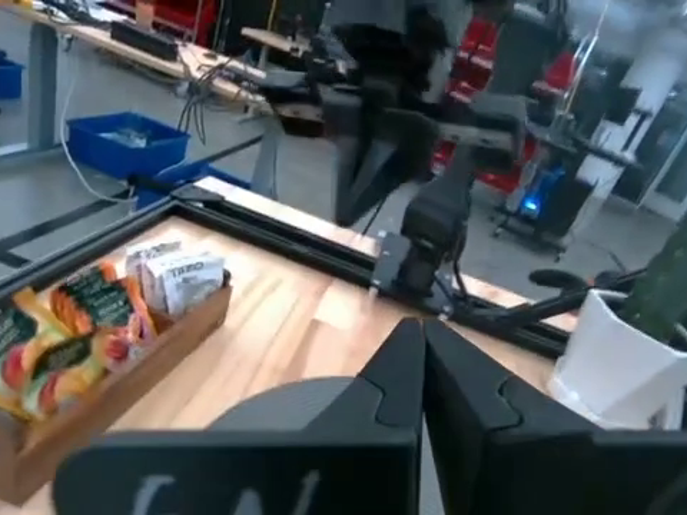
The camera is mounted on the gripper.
the surface at <617, 173> observed depth: 367.6 centimeters
point-to-point distance the surface at <168, 415>–the surface at <540, 249>: 403.2 centimeters
the surface at <168, 415> vs the surface at <448, 57> farther: the surface at <168, 415>
